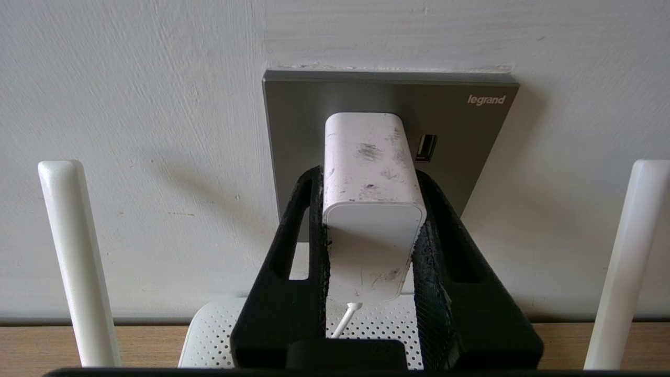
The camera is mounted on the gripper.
Shifting my gaze from the dark grey wall socket to the white adapter in this shot, do my eyes move left or right? Answer in JSON.
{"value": "left"}
To widen the gap between the white adapter and the dark grey wall socket by nudging only the dark grey wall socket, which side of the dark grey wall socket do you touch, right or left, in the camera's view? Answer in JSON.
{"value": "left"}
